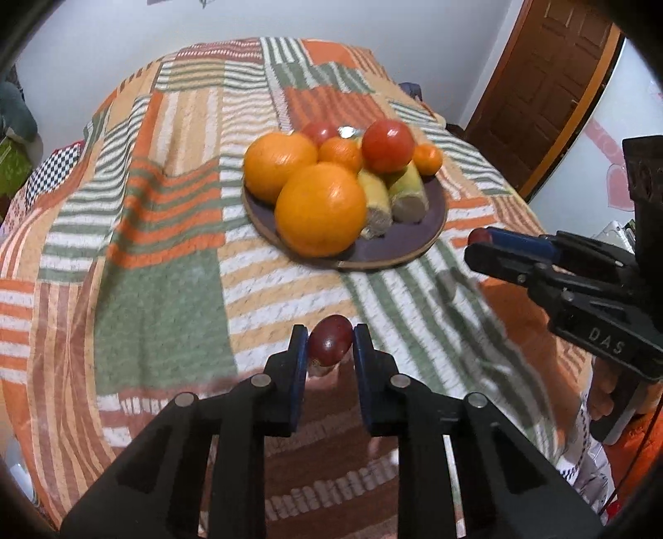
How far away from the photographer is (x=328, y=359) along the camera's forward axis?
0.362 ft

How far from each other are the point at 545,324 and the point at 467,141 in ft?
7.375

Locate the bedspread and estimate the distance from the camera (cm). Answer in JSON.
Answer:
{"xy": [157, 299], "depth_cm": 15.2}

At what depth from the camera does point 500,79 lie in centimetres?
123.7

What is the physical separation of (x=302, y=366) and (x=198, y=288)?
112 millimetres

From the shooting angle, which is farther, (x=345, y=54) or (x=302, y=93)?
(x=345, y=54)

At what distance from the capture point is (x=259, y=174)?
0.179m

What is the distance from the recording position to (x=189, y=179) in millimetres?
222

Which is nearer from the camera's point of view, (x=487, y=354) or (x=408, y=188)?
(x=487, y=354)

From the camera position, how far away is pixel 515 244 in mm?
135

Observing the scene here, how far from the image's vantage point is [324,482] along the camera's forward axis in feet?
0.332

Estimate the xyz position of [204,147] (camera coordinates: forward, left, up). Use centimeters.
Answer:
(25.4, 15.4, 14.4)

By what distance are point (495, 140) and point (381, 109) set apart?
187.1cm

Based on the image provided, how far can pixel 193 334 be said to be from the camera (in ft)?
0.470

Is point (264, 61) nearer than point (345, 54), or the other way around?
point (264, 61)

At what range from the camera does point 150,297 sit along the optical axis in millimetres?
151

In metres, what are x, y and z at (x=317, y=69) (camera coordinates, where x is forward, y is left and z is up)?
(0.386, 0.029, 0.384)

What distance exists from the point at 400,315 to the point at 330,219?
0.080 meters
